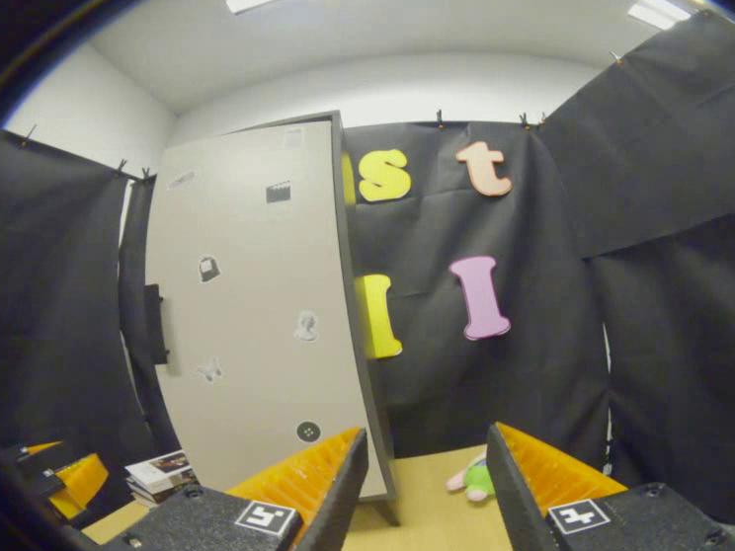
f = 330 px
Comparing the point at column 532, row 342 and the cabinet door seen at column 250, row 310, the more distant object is the point at column 532, row 342.
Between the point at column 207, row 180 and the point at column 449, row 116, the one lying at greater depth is the point at column 449, row 116.
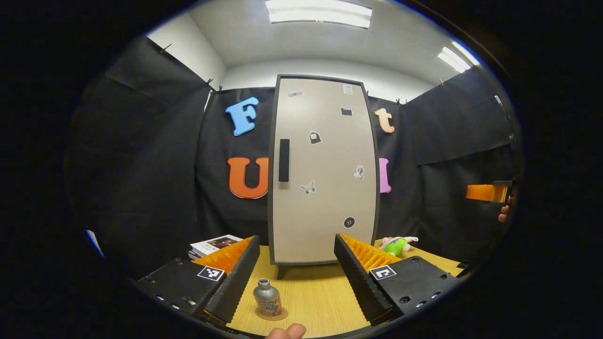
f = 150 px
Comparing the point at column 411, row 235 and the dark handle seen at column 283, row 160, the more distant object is the point at column 411, row 235.
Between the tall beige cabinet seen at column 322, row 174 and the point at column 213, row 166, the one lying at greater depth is the point at column 213, row 166.
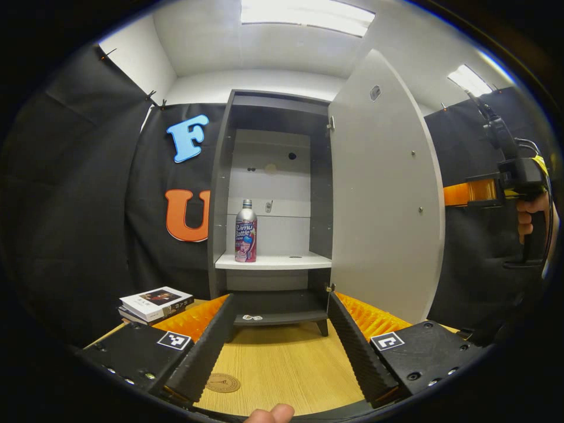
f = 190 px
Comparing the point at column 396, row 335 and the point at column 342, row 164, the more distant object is the point at column 342, row 164.
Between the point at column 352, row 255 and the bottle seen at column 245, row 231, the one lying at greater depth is the bottle seen at column 245, row 231.
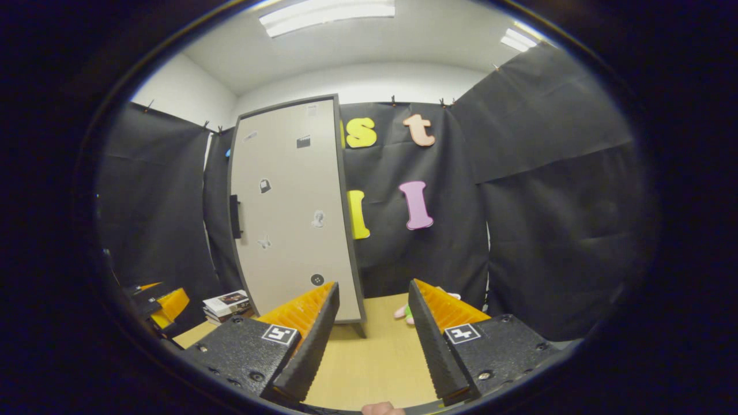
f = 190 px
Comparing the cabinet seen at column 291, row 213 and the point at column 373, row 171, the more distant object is the point at column 373, row 171.
